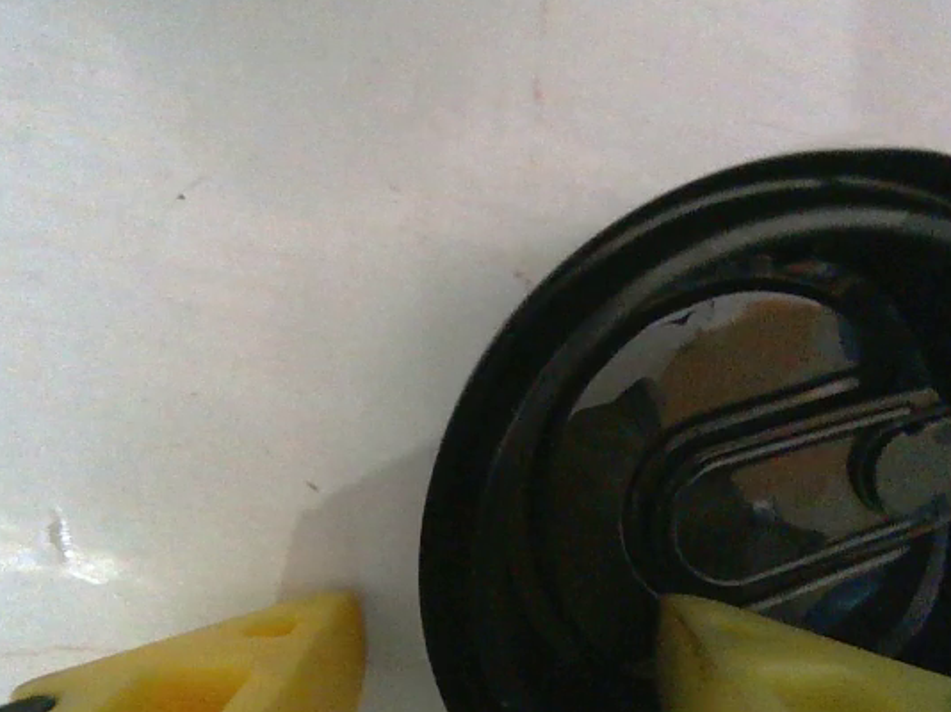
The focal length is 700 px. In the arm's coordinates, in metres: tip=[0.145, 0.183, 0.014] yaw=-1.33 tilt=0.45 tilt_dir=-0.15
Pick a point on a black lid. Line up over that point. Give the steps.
Black lid: at (538, 486)
Going straight down, the gripper lands at: (510, 629)
Error right in the picture ≈ 0.003 m
Error up in the picture ≈ 0.020 m
Picture right, in the arm's axes = (cos(yaw), sin(yaw)) = (cos(-1.33), sin(-1.33)) = (0.238, -0.971)
Picture up, in the arm's axes = (-sin(yaw), cos(yaw)) = (0.971, 0.238)
Move = error right × picture right + error up × picture up = 0.003 × (0.238, -0.971) + 0.020 × (0.971, 0.238) = (0.020, 0.002) m
New position = tip + move = (0.145, 0.183) + (0.020, 0.002) = (0.165, 0.185) m
Distance to move = √(0.020² + 0.002²) = 0.02010 m
Lined up already (within 0.02 m)? 0.02010 ≥ 0.02, so no
